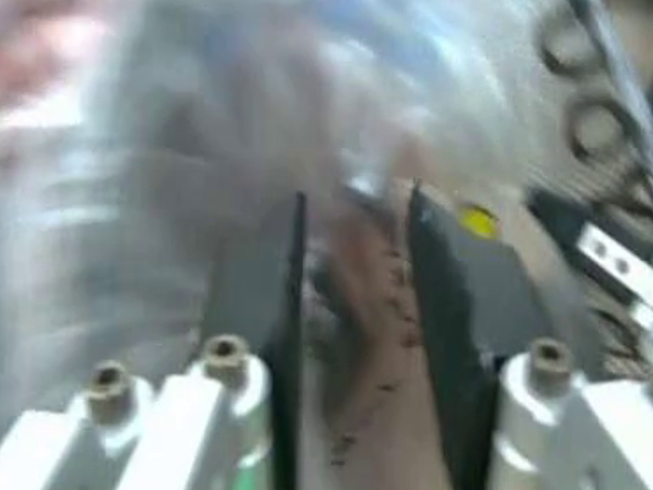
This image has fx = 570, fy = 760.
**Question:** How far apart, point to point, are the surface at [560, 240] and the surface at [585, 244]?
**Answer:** 1.1 cm

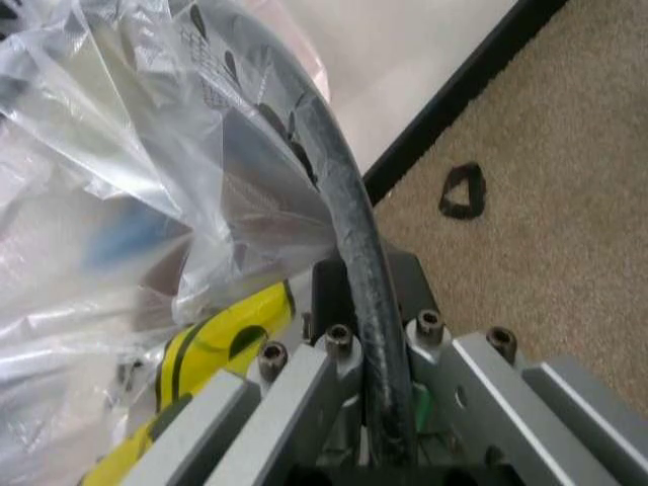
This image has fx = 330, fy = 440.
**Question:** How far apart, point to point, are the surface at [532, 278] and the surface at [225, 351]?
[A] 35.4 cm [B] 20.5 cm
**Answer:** A

